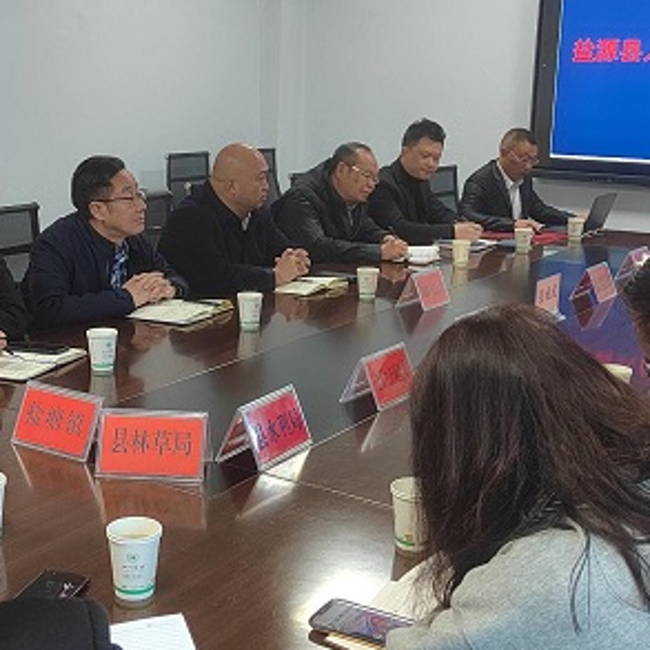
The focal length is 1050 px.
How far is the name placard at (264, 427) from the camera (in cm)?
204.3
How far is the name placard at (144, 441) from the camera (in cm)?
193.5
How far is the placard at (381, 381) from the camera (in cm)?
242.4
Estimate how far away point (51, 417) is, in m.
2.005
